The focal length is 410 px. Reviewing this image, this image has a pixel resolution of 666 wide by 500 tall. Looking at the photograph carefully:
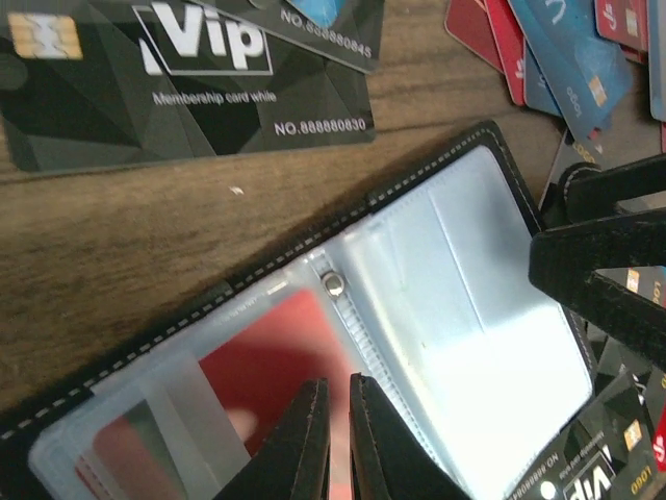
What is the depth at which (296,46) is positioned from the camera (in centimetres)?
10.6

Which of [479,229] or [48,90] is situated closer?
[48,90]

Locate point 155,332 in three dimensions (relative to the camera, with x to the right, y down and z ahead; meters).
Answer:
(-0.040, 0.017, 0.089)

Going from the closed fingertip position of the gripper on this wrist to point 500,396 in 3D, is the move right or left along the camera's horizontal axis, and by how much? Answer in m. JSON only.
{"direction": "right", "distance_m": 0.051}

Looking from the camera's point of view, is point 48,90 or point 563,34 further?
point 563,34

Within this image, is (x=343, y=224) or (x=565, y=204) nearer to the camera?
(x=343, y=224)

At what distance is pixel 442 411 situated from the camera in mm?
115

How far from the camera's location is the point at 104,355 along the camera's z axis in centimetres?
8.5

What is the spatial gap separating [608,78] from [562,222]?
0.069m

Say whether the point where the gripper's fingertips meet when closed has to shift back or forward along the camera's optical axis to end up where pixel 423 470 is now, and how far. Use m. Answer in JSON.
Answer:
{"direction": "back", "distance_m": 0.040}

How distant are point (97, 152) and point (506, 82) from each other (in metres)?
0.131

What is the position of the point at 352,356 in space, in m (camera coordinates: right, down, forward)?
(0.004, 0.026, 0.105)

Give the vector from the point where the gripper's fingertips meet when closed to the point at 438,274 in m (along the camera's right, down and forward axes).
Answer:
(0.028, -0.029, 0.021)

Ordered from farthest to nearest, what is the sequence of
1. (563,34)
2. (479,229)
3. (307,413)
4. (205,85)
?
1. (563,34)
2. (479,229)
3. (205,85)
4. (307,413)

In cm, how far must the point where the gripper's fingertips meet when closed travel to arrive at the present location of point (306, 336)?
1.7

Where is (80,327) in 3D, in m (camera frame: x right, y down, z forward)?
(-0.053, 0.015, 0.083)

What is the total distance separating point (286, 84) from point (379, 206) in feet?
0.131

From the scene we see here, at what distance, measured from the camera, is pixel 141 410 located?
8.4 cm

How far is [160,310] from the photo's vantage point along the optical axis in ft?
0.296

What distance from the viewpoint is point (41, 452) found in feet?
0.249

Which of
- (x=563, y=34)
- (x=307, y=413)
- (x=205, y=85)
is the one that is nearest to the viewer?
(x=307, y=413)

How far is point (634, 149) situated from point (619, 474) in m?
0.139

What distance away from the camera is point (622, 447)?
165 millimetres

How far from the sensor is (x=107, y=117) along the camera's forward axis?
0.086 metres

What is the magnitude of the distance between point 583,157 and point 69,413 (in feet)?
0.616

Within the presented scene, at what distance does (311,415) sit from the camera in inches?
2.86

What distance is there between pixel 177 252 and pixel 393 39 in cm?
8.8
